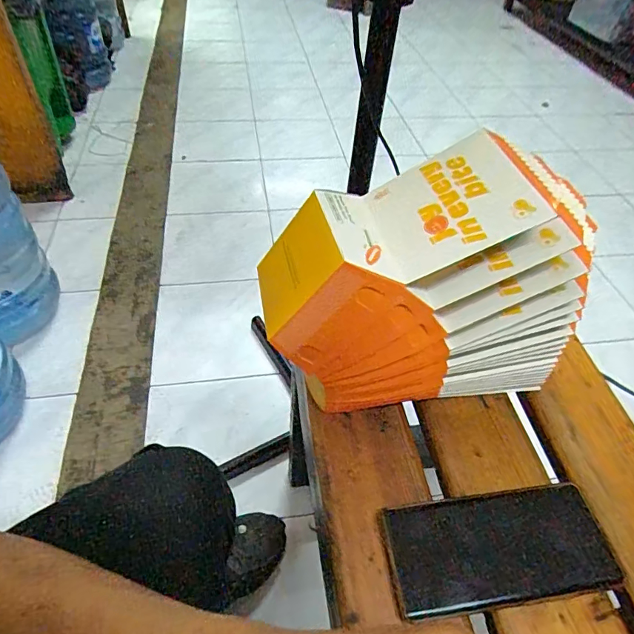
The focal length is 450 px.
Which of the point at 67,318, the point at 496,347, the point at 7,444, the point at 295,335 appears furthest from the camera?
the point at 67,318

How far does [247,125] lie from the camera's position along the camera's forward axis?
5.894 feet

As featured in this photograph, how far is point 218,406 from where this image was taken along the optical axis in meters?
0.94

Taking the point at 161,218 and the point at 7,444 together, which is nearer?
the point at 7,444

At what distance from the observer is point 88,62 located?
193.3cm

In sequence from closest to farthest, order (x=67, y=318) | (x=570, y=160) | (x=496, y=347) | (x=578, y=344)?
(x=496, y=347) → (x=578, y=344) → (x=67, y=318) → (x=570, y=160)

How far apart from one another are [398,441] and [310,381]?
0.328 ft

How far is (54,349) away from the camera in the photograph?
1005mm

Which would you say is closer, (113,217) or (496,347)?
(496,347)

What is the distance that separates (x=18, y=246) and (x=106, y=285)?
0.24 m

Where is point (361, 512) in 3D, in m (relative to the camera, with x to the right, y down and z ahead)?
(0.035, 0.154, 0.357)

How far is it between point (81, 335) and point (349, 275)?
3.028ft

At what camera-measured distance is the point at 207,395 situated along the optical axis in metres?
0.96

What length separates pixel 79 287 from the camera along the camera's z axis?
1132 mm

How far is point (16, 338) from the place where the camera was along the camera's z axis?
970mm

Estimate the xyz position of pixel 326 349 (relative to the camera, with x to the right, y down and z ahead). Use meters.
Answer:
(0.008, 0.024, 0.341)

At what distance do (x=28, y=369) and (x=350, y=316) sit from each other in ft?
2.98

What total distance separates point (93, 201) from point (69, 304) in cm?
39.2

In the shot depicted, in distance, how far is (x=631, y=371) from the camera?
108.8cm

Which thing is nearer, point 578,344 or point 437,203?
point 437,203

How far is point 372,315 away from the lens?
0.32 m

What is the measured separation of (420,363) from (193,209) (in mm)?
1230

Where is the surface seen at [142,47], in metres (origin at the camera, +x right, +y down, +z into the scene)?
(-0.710, -1.096, 1.849)
